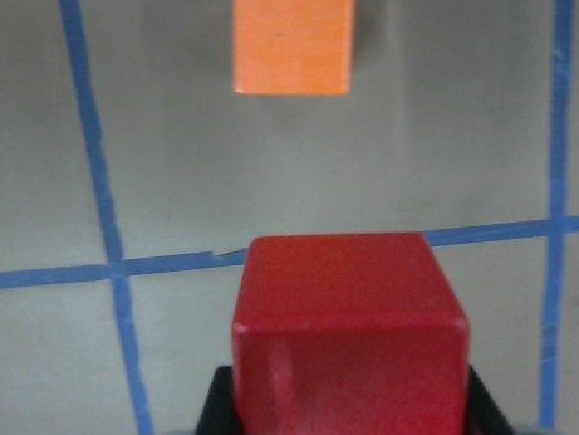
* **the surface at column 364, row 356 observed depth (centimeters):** 12.5
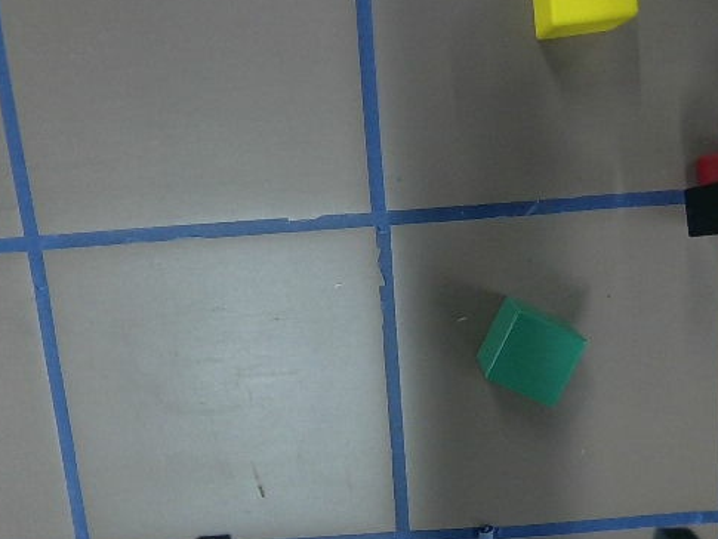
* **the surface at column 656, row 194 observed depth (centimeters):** 45.6
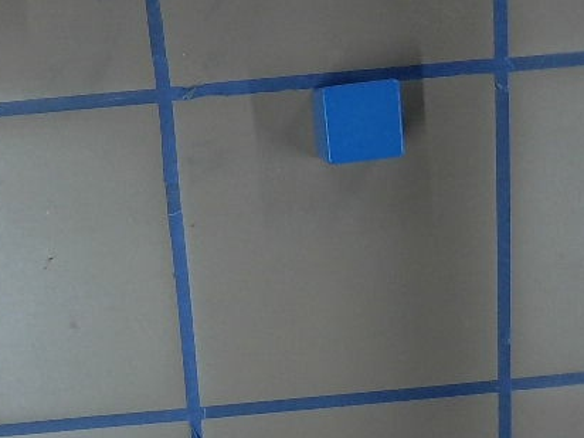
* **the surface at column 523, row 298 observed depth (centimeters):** 50.7
